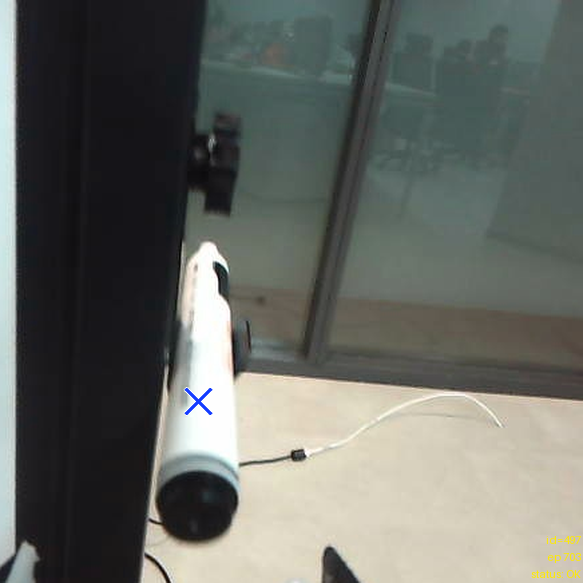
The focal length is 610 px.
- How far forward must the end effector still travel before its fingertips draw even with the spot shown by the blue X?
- 0.035m
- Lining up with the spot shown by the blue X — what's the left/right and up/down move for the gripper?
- right 0.000m / up 0.002m
